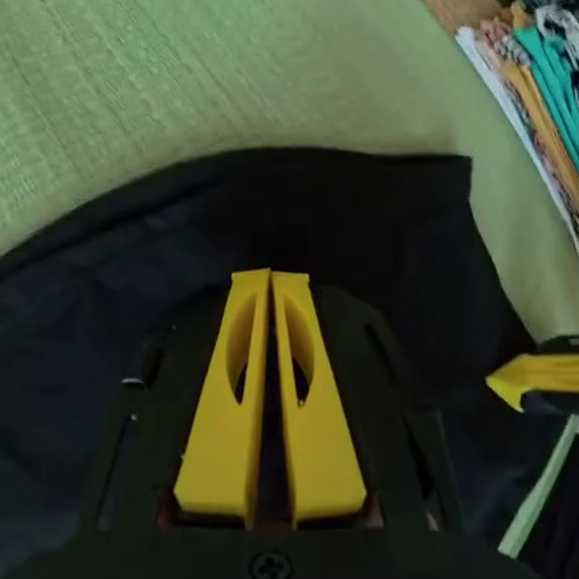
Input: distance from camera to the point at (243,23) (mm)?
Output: 234 mm
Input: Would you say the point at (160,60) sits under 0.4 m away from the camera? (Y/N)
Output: Y
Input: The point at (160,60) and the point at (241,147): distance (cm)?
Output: 7.7 cm
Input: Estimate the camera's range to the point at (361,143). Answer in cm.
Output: 26.8 cm
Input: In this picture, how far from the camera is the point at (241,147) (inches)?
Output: 8.4 in
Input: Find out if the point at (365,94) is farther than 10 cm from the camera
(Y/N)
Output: Y
